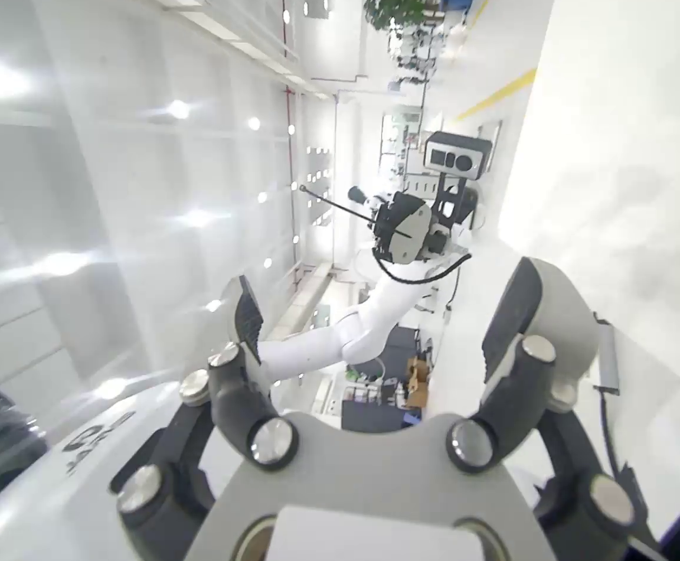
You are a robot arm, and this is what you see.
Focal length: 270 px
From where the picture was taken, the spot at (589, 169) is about 314 millimeters away.
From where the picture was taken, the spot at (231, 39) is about 4779 millimeters away.
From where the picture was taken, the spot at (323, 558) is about 48 millimeters away.
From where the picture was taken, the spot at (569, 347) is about 68 millimeters away.
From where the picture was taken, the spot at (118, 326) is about 4640 millimeters away.
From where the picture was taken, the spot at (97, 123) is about 3783 millimeters away.
